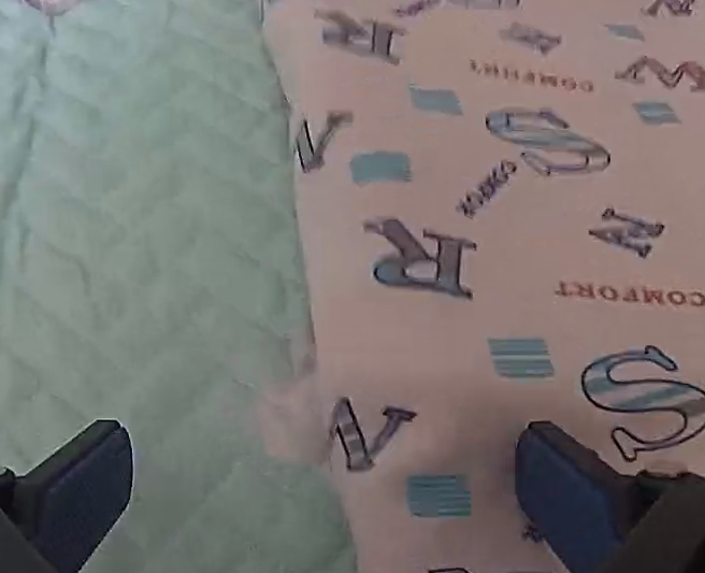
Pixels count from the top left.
Between the spot at (103,317) and the spot at (526,85), which is at greater depth?
the spot at (526,85)

Which of these two is further from the camera: the spot at (353,275), the spot at (384,513)?
the spot at (353,275)

Hey, which is nearer the camera, the spot at (307,195) or the spot at (360,363)?
the spot at (360,363)

Give the depth of the spot at (556,302) relative to the camera.
about 18.1 centimeters

what is distance between the spot at (103,317) and the spot at (384,513)
about 8.7 centimeters

